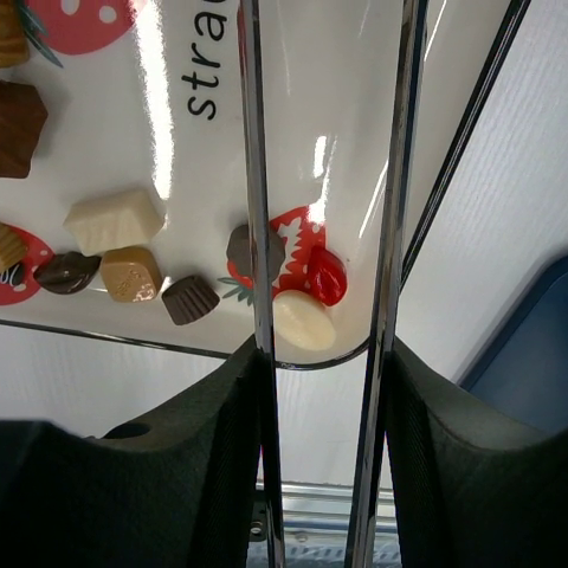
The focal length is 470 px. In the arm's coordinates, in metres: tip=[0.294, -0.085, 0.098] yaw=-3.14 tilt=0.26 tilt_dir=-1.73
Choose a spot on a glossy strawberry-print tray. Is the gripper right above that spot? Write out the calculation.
Glossy strawberry-print tray: at (136, 77)
Where the gripper would land: (316, 222)
Offset right in the image ≈ -0.068 m
Offset up in the image ≈ 0.064 m
Image right, in the arm's axes = (cos(yaw), sin(yaw)) = (cos(-3.14), sin(-3.14)) = (-1.000, -0.002)
Image up, in the arm's axes = (-sin(yaw), cos(yaw)) = (0.002, -1.000)
Move = offset right × image right + offset up × image up = -0.068 × (-1.000, -0.002) + 0.064 × (0.002, -1.000) = (0.068, -0.064) m
Target = tip + move = (0.294, -0.085) + (0.068, -0.064) = (0.362, -0.149) m
Length of the move = √(0.068² + (-0.064)²) = 0.093 m
Lined up (within 0.02 m)? 0.093 ≥ 0.02, so no
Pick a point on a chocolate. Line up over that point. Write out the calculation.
Chocolate: at (5, 113)
Where the gripper would land: (316, 222)
Offset right in the image ≈ -0.111 m
Offset up in the image ≈ 0.056 m
Image right, in the arm's axes = (cos(yaw), sin(yaw)) = (cos(-3.14), sin(-3.14)) = (-1.000, -0.002)
Image up, in the arm's axes = (-sin(yaw), cos(yaw)) = (0.002, -1.000)
Move = offset right × image right + offset up × image up = -0.111 × (-1.000, -0.002) + 0.056 × (0.002, -1.000) = (0.111, -0.056) m
Target = tip + move = (0.294, -0.085) + (0.111, -0.056) = (0.405, -0.141) m
Length of the move = √(0.111² + (-0.056)²) = 0.124 m
Lined up before the move (within 0.02 m)? 0.124 ≥ 0.02, so no
